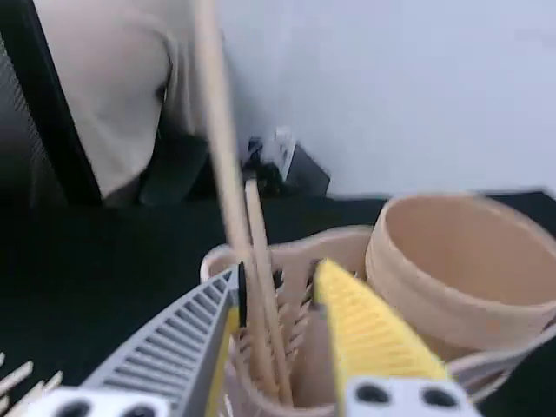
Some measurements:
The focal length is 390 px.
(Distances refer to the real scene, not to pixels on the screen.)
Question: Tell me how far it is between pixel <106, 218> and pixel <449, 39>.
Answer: 24.9 inches

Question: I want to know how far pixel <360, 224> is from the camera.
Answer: 17.2 inches

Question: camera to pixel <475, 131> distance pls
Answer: 26.2 inches

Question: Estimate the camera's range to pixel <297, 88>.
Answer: 42.7 inches

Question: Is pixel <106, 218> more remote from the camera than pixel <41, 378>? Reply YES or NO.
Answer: YES

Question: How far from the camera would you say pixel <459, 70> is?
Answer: 26.6 inches

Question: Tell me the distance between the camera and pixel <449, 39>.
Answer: 26.9 inches

